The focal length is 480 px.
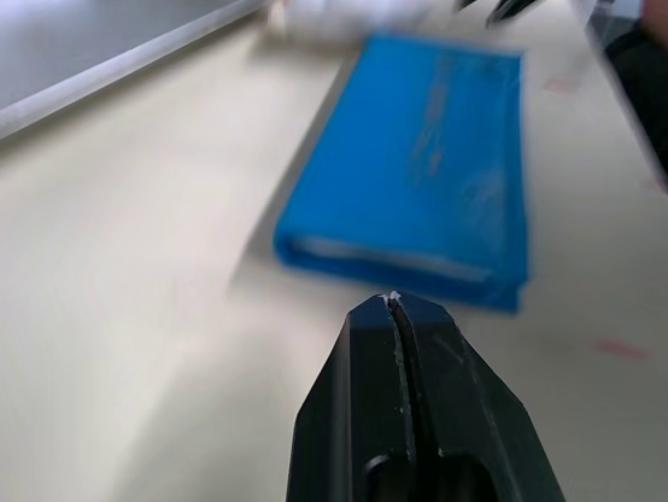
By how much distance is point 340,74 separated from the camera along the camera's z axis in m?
0.27

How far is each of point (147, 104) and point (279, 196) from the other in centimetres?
9.7

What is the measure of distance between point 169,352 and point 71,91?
5.31 inches

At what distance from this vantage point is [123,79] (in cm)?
23.7

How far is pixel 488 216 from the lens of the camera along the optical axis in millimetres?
166

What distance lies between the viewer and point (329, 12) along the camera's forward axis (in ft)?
0.89

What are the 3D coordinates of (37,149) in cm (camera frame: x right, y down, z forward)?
(-12.8, -4.4, 20.7)

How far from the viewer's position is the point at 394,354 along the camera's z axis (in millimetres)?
69

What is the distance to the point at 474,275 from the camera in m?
0.15

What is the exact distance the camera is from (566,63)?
0.31 metres

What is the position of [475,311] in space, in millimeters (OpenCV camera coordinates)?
(48, 21, 159)

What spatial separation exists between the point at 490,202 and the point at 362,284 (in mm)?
56

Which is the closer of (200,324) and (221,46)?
(200,324)

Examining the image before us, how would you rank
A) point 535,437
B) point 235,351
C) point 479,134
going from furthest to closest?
point 479,134 > point 235,351 > point 535,437

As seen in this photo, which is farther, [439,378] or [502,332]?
[502,332]

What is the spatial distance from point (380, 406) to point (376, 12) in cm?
26.4

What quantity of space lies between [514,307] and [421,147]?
7.5cm

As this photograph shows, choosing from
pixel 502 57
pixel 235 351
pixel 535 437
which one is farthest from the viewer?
pixel 502 57

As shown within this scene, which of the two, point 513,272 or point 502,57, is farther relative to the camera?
point 502,57

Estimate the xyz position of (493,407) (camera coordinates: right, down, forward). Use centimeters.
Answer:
(2.1, 2.1, 6.1)

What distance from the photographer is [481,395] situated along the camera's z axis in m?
0.06

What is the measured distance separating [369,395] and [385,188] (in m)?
0.12

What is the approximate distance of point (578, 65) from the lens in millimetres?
313
